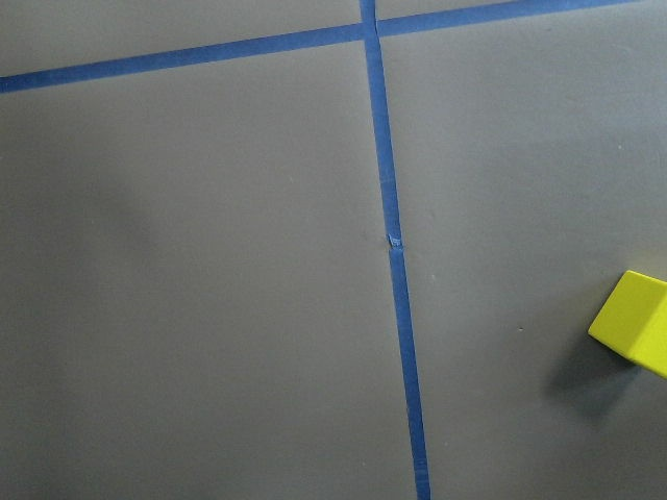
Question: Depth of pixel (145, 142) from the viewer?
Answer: 0.309 metres

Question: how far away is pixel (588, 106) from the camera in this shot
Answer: 0.302 metres

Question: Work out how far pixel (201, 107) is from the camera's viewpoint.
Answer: 0.305 metres

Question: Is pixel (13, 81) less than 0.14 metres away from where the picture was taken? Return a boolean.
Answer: false

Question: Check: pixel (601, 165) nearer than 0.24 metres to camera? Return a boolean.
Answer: false

